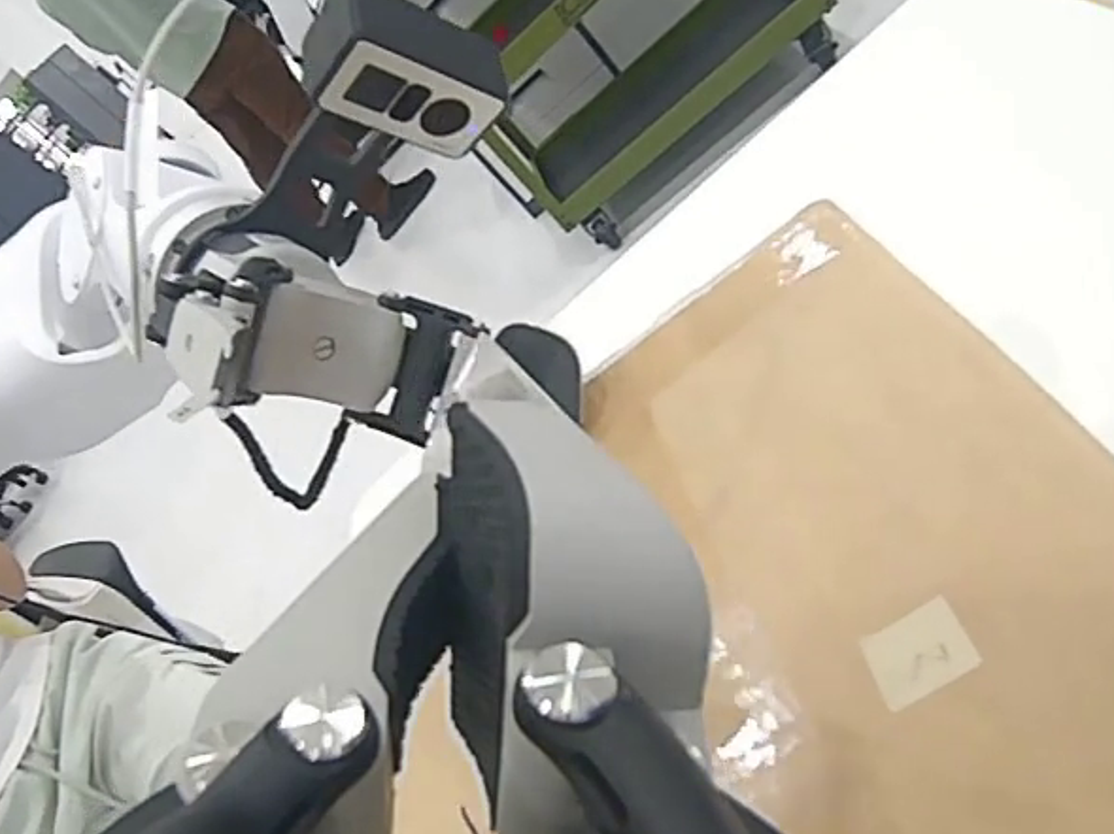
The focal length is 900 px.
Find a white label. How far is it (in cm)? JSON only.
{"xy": [924, 648], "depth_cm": 18.0}
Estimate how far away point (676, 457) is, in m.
0.265
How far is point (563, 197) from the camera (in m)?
1.754
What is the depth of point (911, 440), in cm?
20.9
